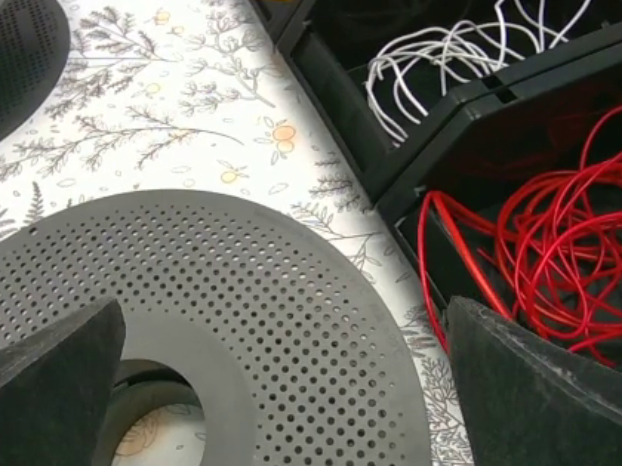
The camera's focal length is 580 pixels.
From where the camera stands, is the black tray seen at column 480, row 122 or the point at column 224, row 456 closer? Use a full sentence.
Answer:
Of the point at column 224, row 456 and the black tray seen at column 480, row 122, the one nearer the lens is the point at column 224, row 456.
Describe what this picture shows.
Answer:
A gripper's dark fingers reach over a grey perforated disc on a plant-patterned surface, next to black containers holding tangled white and red strands.
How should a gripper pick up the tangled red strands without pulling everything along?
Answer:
Grip one loose strand gently and lift slowly so the tangle can come free.
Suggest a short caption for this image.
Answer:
Perforated grey disc beside bins of tangled wire-like strands
Is the point at column 27, row 367 more than 0.062 m from where the picture was taken? Yes or no?
Answer:
yes
